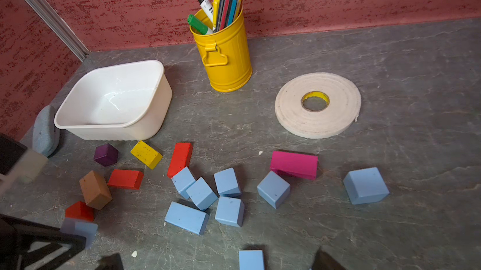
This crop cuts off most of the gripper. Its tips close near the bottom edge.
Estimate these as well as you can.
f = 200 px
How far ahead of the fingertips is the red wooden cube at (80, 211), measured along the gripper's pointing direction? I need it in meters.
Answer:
0.187 meters
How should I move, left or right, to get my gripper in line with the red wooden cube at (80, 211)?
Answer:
left
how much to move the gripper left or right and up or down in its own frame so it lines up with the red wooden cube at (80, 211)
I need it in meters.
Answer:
0.226 meters left and 0.134 meters down
